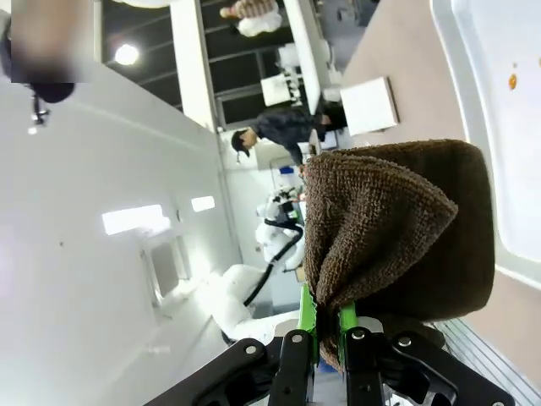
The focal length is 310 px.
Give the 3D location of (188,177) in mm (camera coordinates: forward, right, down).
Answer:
(4111, -1063, -481)

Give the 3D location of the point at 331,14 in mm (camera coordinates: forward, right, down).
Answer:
(2156, 546, -1635)

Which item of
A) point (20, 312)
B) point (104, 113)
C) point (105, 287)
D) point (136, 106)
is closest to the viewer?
point (20, 312)

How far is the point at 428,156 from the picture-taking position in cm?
10.4

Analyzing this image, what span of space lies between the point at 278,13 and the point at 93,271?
4262 mm

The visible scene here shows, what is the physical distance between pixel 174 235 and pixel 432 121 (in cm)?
325.9

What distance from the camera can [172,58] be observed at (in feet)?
15.10

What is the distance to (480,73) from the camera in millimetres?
267

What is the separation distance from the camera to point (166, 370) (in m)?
2.56

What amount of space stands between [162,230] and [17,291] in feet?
6.34

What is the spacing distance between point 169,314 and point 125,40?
4553 millimetres

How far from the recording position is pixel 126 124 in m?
2.71

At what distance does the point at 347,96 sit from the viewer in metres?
0.63

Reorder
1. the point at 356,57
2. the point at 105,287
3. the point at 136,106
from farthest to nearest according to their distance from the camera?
the point at 136,106 > the point at 105,287 > the point at 356,57

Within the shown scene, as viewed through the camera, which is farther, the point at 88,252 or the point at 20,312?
the point at 88,252

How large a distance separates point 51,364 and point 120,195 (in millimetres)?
1534

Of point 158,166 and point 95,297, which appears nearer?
point 95,297

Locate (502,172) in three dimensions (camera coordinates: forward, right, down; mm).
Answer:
(275, 268, -46)

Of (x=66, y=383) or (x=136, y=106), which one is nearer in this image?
(x=66, y=383)

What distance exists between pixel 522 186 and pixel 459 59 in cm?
16.5

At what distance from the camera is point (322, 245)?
11.3 centimetres

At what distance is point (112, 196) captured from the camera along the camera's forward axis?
2.34 m

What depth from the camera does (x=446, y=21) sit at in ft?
0.92
